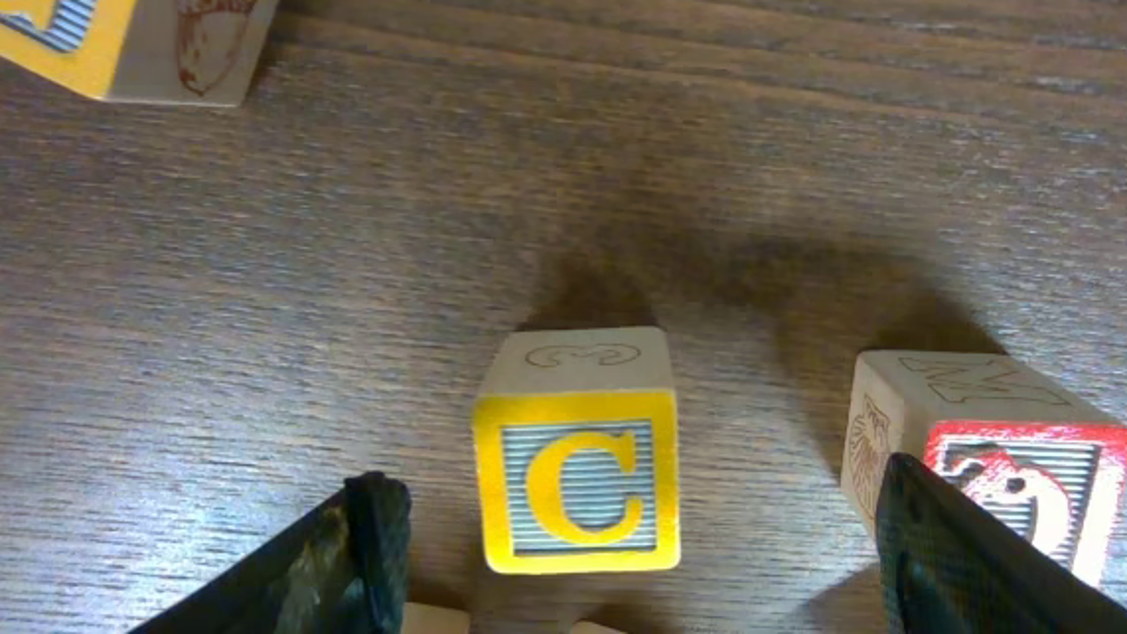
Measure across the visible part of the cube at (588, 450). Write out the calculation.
Physical size ≈ 2.8 cm
Opposite edges: (479, 454), (676, 447)
Apparent size = √((676 − 479)² + (454 − 447)²) = 197 px
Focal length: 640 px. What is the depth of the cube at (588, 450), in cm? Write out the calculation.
Depth = focal length × physical size / apparent size = 640 × 2.8 / 197 = 9.1 cm
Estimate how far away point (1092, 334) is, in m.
0.12
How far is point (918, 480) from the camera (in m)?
0.08
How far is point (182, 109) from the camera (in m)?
0.11
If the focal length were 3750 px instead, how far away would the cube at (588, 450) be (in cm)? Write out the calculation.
Depth = focal length × physical size / apparent size = 3750 × 2.8 / 197 = 53.3 cm
